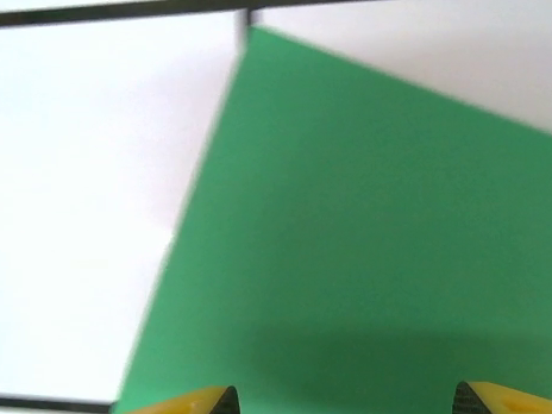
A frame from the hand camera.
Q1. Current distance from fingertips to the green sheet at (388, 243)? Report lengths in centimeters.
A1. 3.7 cm

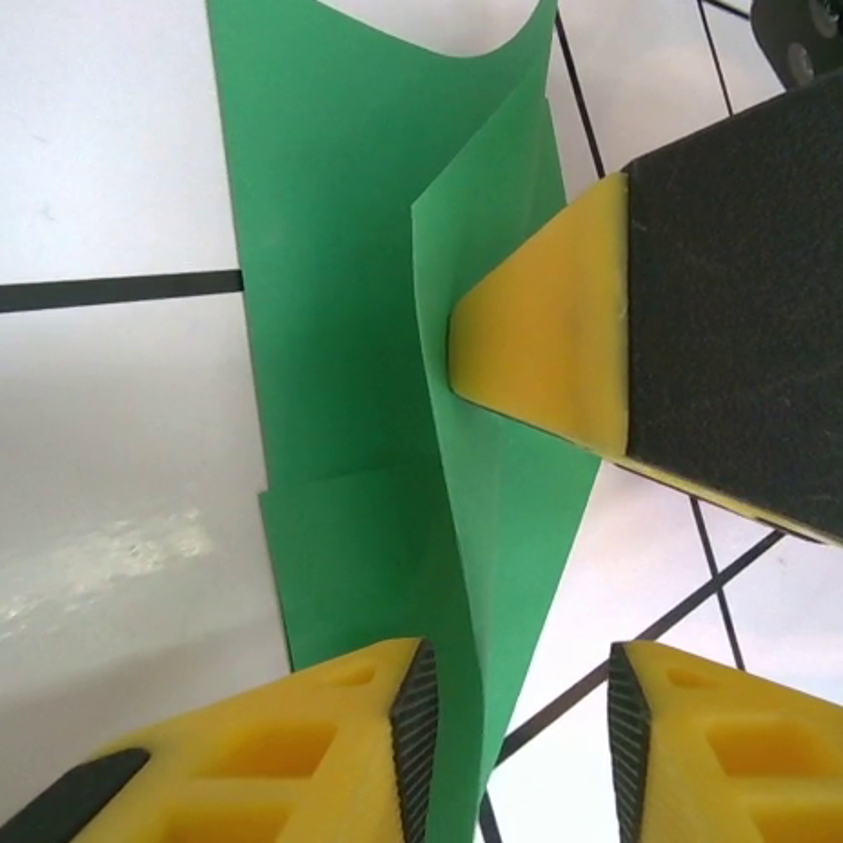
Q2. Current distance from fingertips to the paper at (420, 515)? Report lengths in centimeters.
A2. 5.2 cm

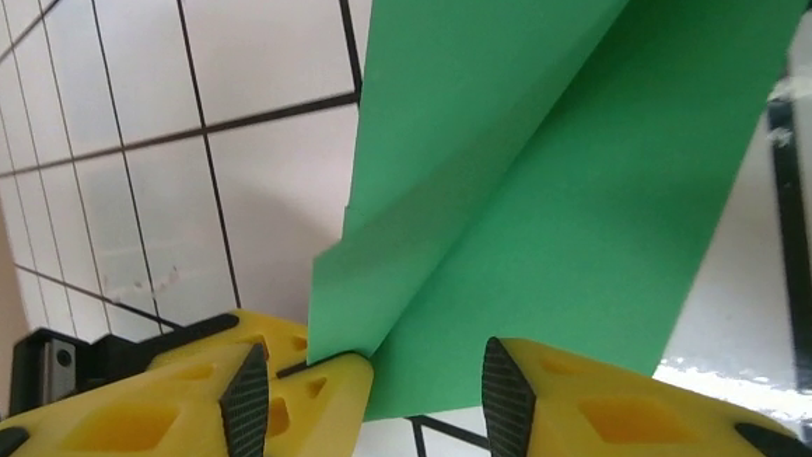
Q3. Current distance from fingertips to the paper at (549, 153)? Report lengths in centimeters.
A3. 6.2 cm

